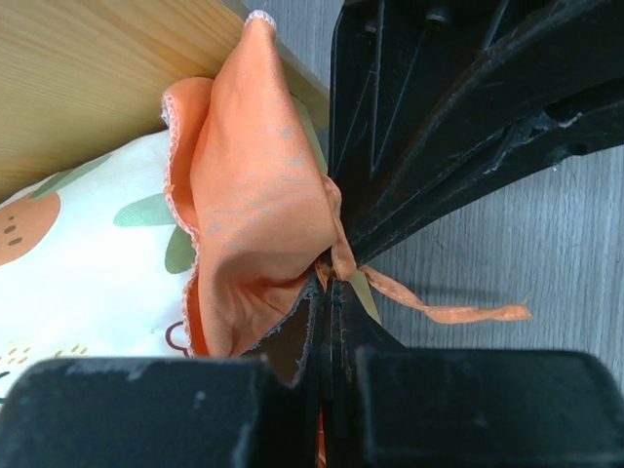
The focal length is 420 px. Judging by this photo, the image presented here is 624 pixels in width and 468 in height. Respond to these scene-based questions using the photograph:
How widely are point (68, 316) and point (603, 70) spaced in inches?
6.06

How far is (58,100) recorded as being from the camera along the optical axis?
13.9 centimetres

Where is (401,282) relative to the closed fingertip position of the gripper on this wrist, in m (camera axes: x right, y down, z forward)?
(0.047, 0.010, 0.098)

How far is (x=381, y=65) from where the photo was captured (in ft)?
0.376

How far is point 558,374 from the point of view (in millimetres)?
33

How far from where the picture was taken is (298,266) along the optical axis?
14.1 centimetres

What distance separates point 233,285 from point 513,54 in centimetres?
10.0

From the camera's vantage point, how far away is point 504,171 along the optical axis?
0.346 ft

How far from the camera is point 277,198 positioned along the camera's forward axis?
0.120 meters

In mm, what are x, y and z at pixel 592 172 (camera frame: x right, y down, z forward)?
(148, -33, 213)

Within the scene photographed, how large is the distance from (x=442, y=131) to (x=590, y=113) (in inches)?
1.18

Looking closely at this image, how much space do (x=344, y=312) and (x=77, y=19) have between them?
0.324ft

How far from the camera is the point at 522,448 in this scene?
2.9 cm

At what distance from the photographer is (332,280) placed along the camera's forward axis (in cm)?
14.0

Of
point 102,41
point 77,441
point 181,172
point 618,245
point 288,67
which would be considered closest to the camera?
point 77,441

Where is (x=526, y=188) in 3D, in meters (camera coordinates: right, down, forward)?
(0.117, -0.025, 0.223)

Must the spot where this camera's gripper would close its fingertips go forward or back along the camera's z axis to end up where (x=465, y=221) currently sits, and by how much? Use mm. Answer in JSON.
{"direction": "forward", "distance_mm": 85}

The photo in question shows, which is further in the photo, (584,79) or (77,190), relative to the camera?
(77,190)

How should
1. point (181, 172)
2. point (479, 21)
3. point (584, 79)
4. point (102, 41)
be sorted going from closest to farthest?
point (584, 79) < point (479, 21) < point (102, 41) < point (181, 172)

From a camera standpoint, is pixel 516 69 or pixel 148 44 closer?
pixel 516 69

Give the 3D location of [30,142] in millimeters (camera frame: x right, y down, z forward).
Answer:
(-102, -33, 158)

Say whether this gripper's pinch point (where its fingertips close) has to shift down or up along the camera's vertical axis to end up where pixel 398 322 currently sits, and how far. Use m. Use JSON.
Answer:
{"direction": "down", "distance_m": 0.034}

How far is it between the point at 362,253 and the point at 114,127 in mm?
107

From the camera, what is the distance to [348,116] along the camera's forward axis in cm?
13.7

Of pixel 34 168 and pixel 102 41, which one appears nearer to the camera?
pixel 102 41

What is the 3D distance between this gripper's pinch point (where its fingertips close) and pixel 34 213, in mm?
106

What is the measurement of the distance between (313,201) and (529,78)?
65 mm
